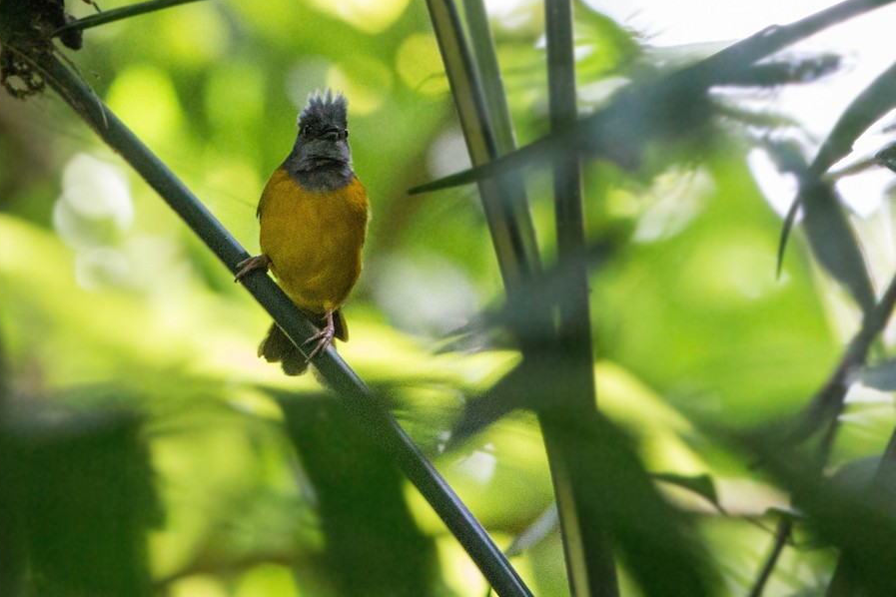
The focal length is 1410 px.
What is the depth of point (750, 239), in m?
1.045
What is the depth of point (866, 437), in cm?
66.8
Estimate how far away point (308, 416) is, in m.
0.505
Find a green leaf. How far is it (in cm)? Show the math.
Location: (836, 242)
Edges: (808, 184), (867, 310)
Size in pixels = sqrt((867 - 808)**2 + (310 - 184)**2) = 139 px
True size ~ 7.0 cm
Depth = focal length * true size / size in pixels = 1410 * 7.0 / 139 = 71.0 cm
